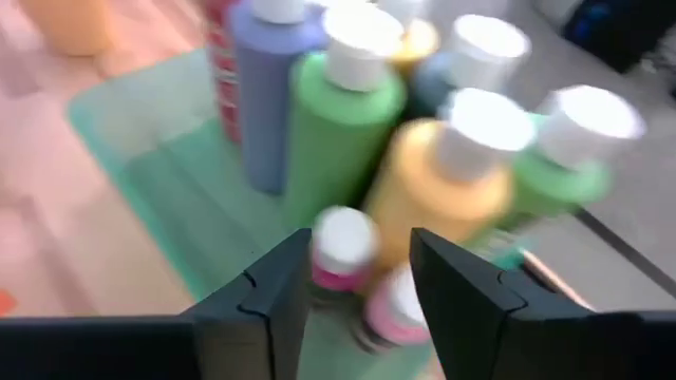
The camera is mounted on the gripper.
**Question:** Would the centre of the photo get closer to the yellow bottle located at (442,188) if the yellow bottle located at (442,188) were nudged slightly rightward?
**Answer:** no

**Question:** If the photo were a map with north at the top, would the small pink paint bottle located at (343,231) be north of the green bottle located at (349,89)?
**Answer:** no

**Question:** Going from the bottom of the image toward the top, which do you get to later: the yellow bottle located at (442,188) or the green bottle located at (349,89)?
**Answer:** the green bottle

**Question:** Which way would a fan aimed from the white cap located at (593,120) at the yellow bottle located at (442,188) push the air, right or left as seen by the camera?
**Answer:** left

